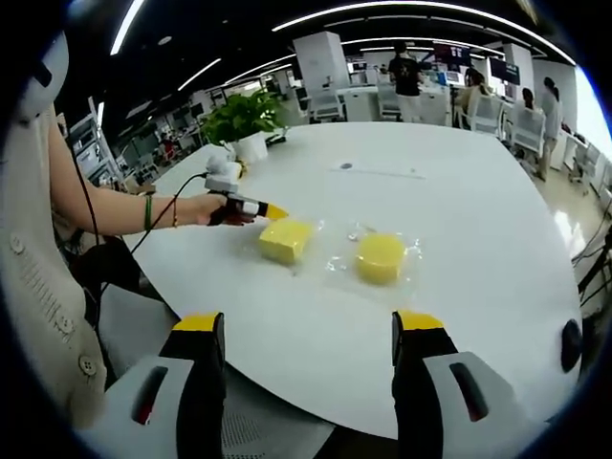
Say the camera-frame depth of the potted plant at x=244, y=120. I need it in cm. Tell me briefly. Roughly 68.0 cm.
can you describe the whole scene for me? a big white table sits in a busy open office, with two yellow pieces on clear plastic and a leafy green plant on top of it. someone on the left is holding a gripper-like tool with a yellow tip next to one of the yellow pieces, and the camera's own grey and black jaws with yellow tips show at the bottom. in the background there are people, desks and office chairs under long strip lights.
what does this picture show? it shows a person using a handheld gripper near two yellow objects on a white table in an office.
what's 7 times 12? 84
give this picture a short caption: handheld gripper reaching for a yellow block
